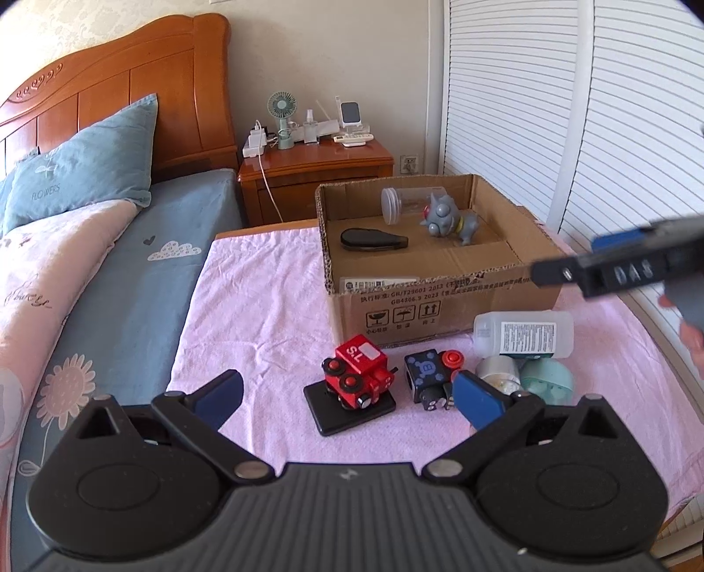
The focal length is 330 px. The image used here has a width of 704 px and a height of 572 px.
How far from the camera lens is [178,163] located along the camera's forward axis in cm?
96.7

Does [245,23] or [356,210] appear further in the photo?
[245,23]

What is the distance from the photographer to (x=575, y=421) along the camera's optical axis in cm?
6.8

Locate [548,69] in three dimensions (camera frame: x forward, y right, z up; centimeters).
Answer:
(54.7, 49.3, 55.4)

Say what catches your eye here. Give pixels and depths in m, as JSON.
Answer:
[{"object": "white bottle", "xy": [523, 331], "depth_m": 0.246}, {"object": "dark cube toy", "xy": [429, 374], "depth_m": 0.258}, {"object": "blue pillow", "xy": [88, 162], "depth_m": 0.700}, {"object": "grey toy animal", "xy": [447, 217], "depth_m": 0.394}, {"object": "capsule jar", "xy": [497, 374], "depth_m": 0.237}, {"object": "wooden nightstand", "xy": [317, 172], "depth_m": 0.926}]

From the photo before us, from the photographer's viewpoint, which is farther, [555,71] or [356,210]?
[555,71]

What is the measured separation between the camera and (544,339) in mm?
243

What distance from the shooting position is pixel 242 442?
24.6 cm

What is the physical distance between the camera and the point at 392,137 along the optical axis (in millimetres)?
1279

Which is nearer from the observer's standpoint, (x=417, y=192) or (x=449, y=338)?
(x=449, y=338)

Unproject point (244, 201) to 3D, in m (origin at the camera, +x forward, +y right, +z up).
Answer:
(0.952, -0.319, 0.291)

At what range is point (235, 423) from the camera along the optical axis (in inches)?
10.24

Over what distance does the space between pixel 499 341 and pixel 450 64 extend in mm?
1256

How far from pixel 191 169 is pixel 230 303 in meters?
0.86

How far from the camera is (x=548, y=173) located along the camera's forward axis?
2.268ft

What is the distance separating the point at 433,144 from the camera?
130.3 centimetres

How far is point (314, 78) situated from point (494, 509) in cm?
135.0

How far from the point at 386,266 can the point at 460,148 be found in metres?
1.01
